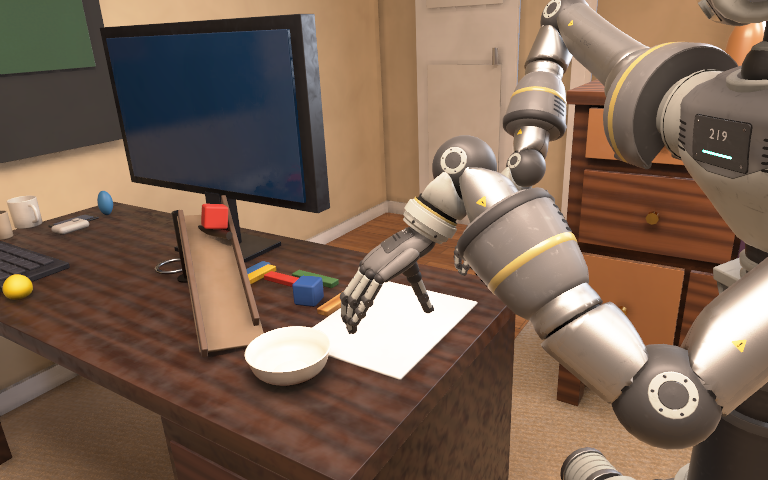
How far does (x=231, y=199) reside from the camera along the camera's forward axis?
1608 millimetres

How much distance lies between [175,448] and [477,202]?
29.78 inches

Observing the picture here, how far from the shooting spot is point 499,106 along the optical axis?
3.584 m

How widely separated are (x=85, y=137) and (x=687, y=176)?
7.152ft

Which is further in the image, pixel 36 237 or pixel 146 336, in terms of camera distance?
pixel 36 237

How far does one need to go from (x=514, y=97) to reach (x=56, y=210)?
1972 mm

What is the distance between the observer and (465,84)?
3.660 metres

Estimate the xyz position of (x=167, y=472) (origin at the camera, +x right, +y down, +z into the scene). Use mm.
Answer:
(-716, 769, 1859)

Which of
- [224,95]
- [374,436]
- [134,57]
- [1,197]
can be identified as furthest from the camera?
[1,197]

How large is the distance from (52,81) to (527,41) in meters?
2.564

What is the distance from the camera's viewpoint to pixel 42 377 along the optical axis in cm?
229.4

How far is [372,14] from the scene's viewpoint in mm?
3845

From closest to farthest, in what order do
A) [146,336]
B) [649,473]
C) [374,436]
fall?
[374,436] → [146,336] → [649,473]

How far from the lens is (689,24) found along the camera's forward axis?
10.221 feet

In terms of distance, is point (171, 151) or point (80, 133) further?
point (80, 133)

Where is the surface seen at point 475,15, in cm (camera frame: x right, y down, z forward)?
(56.9, -139.6, 349.6)

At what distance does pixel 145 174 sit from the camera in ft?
5.626

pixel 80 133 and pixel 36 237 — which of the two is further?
pixel 80 133

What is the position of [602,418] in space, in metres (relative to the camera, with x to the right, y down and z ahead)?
(0.783, 0.640, 2.015)

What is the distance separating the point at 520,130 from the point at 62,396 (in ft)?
7.080

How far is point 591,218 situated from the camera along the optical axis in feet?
5.876

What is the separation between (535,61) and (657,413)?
0.774 meters

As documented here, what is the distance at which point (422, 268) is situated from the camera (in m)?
1.471
